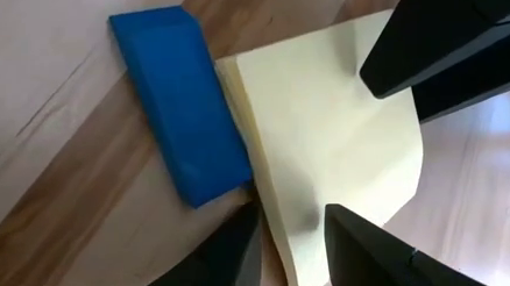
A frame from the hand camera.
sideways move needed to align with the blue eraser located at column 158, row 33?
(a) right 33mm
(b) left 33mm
b
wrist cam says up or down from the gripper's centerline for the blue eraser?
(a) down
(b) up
b
